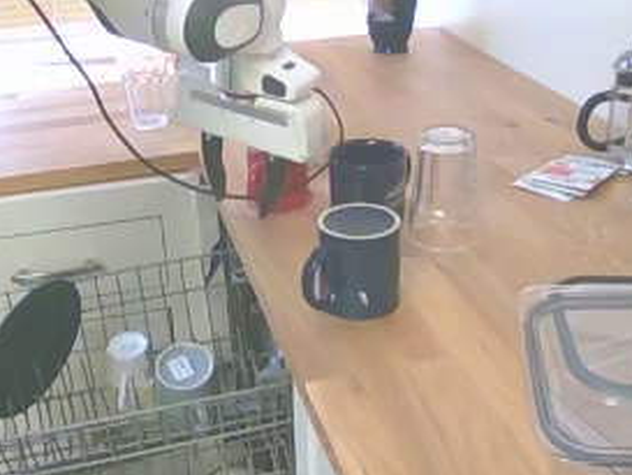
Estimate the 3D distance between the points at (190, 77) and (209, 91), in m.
0.029
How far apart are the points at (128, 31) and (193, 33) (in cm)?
9.6
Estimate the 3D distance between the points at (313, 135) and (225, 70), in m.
0.126
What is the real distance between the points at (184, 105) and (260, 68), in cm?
14.5
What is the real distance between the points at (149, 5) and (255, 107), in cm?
18.9
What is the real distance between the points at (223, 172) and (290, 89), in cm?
19.1
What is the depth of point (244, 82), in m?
1.027
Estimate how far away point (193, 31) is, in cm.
91.9
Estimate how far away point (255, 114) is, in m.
1.066
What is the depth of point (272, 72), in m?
1.017
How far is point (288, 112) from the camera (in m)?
1.025
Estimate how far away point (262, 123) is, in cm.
106.2
